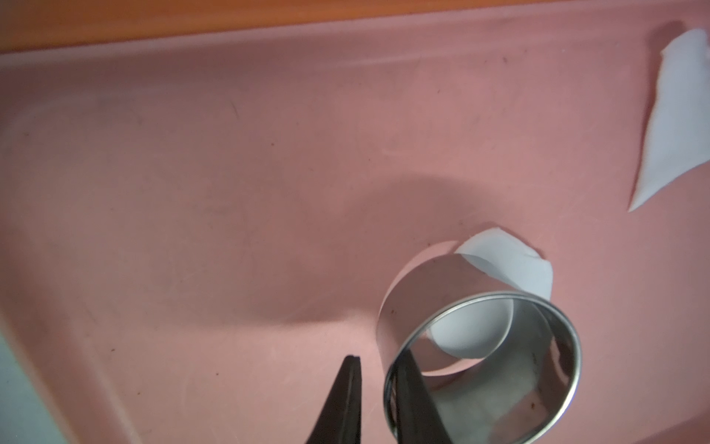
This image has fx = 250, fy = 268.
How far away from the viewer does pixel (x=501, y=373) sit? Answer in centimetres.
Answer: 11.6 centimetres
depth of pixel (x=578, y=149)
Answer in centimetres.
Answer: 11.3 centimetres
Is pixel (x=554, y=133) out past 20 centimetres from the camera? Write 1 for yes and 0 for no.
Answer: 0
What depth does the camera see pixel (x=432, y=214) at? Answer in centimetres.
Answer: 10.8 centimetres
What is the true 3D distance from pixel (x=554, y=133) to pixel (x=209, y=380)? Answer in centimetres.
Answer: 18.2 centimetres
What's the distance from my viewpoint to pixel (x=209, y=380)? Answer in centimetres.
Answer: 10.8 centimetres
